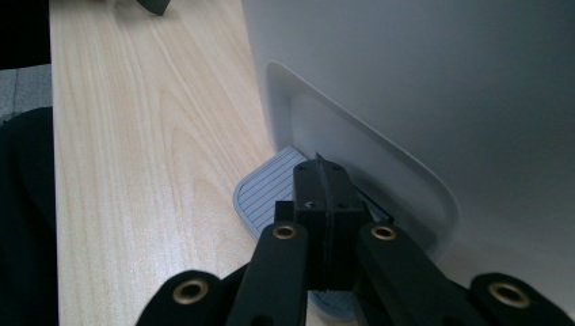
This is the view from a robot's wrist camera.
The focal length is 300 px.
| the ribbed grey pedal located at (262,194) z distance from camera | 106 millimetres. |
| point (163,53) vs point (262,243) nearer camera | Point (262,243). |
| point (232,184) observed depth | 155 millimetres. |
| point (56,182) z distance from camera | 159 millimetres. |
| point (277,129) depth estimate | 114 millimetres. |
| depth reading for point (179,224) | 141 millimetres. |
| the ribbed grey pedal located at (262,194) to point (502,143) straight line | 74 millimetres. |
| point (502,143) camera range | 49 millimetres. |
